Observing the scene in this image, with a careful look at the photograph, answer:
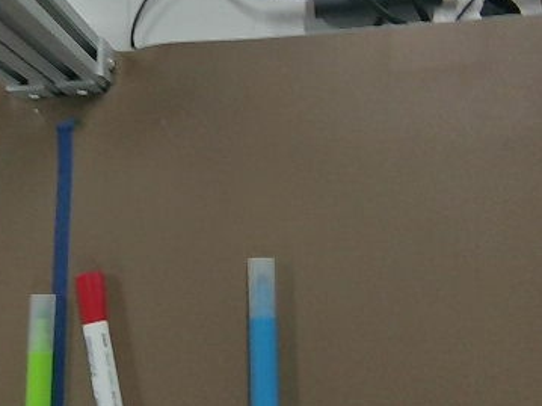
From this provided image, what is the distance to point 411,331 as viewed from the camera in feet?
1.364

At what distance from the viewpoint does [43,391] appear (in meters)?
0.421

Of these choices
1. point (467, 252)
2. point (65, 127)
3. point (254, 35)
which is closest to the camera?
point (467, 252)

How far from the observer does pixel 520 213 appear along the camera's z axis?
419 mm

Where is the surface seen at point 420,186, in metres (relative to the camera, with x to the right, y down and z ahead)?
(0.088, -0.010, 0.426)

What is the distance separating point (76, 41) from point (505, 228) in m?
0.274

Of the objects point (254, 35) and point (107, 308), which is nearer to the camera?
point (107, 308)

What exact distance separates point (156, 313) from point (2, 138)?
0.520 feet

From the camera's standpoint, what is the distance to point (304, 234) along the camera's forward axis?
1.405 ft

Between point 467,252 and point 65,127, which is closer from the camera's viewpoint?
point 467,252

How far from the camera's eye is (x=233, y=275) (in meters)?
0.429

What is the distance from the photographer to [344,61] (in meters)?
0.440

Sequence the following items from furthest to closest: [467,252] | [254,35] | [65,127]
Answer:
[254,35] > [65,127] > [467,252]

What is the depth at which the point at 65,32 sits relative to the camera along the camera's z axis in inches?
14.64

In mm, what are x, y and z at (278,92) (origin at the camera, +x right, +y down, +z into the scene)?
(5, -70, 441)

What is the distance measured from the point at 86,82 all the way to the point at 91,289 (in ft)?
0.425

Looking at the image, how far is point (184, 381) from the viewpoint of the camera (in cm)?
42.3

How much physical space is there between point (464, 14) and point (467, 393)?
0.941ft

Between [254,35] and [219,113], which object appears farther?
[254,35]

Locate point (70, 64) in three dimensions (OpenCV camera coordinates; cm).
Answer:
(-11.8, -8.2, 39.7)

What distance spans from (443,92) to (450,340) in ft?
0.477

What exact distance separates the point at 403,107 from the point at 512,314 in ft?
0.437

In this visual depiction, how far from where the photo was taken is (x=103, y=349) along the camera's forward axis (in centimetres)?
41.8
